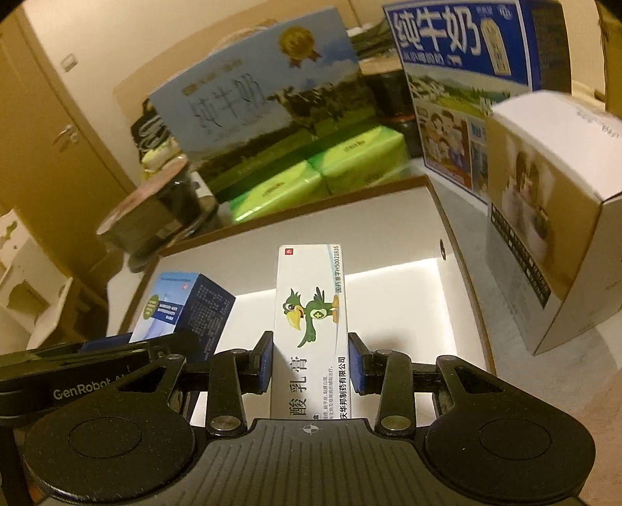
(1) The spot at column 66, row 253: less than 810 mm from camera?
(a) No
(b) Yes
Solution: a
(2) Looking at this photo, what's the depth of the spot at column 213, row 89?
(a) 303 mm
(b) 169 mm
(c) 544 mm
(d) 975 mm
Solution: a
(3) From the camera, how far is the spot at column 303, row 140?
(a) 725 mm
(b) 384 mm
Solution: b
